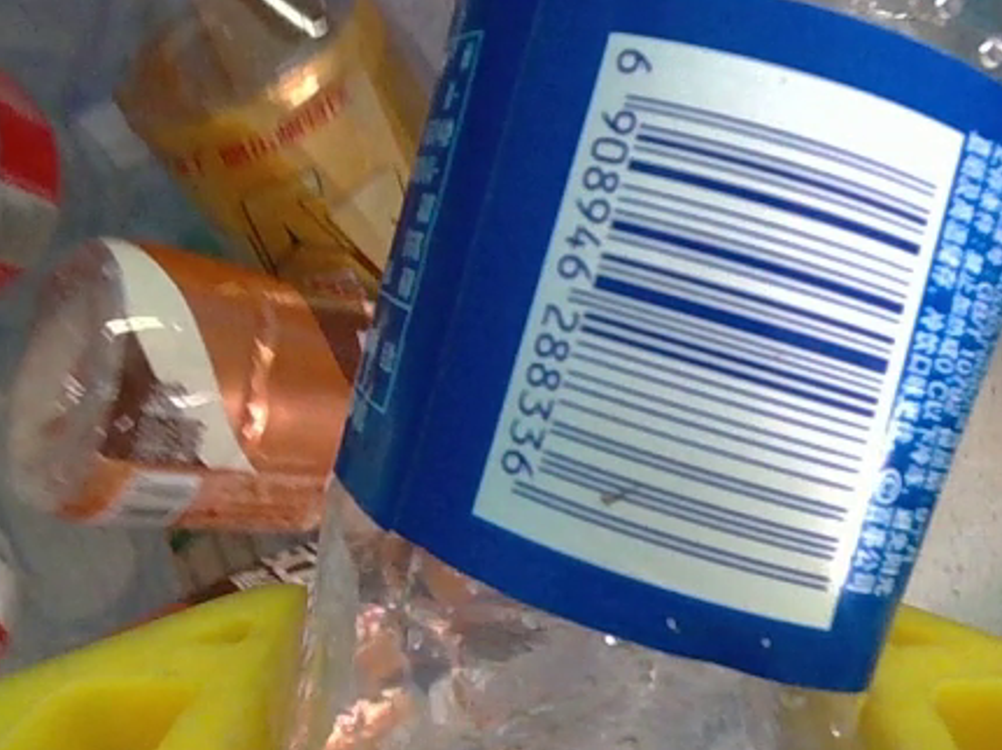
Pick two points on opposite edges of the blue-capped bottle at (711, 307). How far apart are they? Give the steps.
Real size ≈ 4.4 cm
Opposite edges: (396, 241), (985, 365)
Size in pixels = √((985 - 396)² + (365 - 241)²) = 602 px
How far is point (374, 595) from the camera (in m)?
0.065
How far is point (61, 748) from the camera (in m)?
0.068
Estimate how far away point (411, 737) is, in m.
0.062
